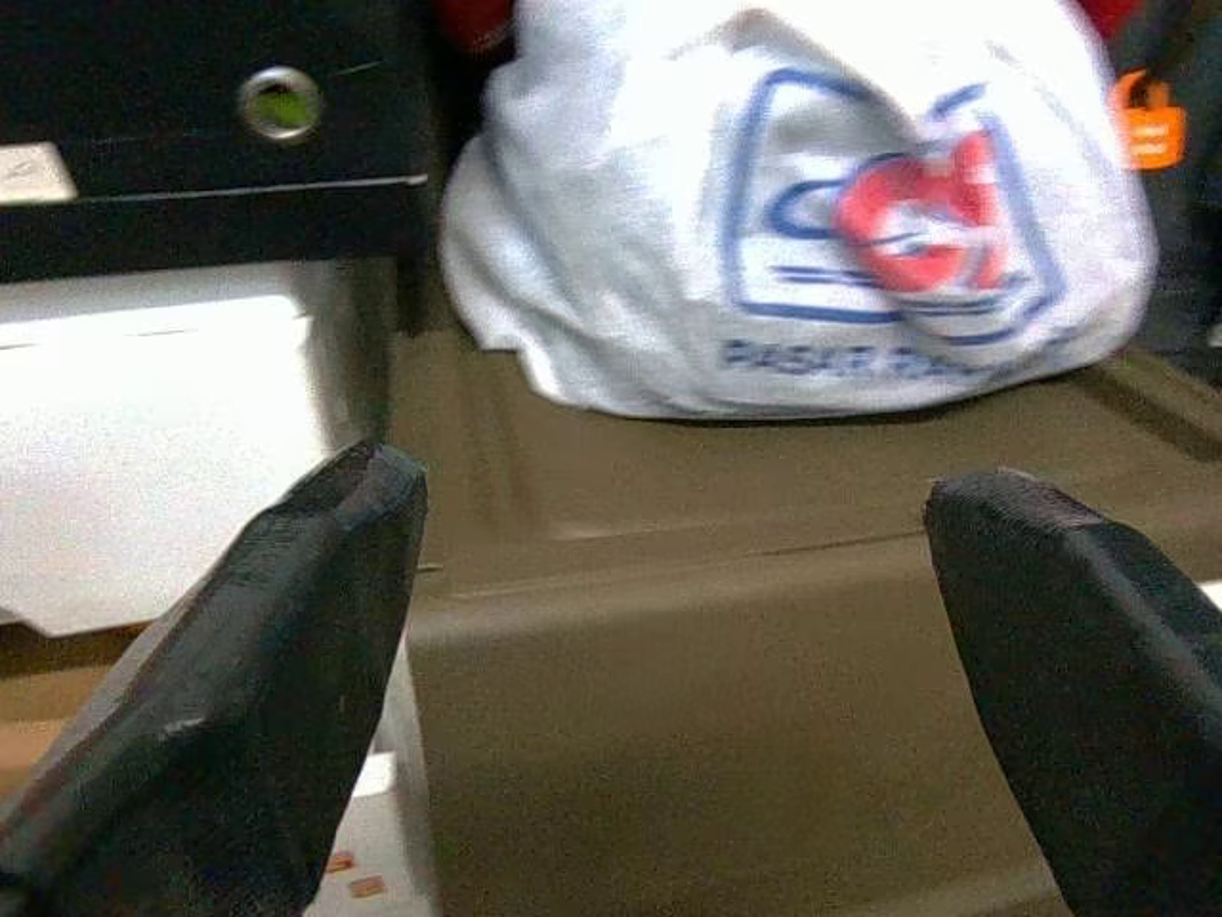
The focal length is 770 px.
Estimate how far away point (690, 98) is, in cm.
30.9
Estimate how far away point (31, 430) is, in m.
0.327
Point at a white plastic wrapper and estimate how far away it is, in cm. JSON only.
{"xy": [774, 209], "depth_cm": 32.3}
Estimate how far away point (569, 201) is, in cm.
33.8
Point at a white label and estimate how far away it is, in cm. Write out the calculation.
Pixel: (35, 176)
Edge pixels: (38, 144), (38, 201)
Size in the image = 201 - 144 = 57 px
Real size: about 2.1 cm
Distance from the camera = focal length * real size / size in the image = 770 * 2.1 / 57 = 28.4 cm
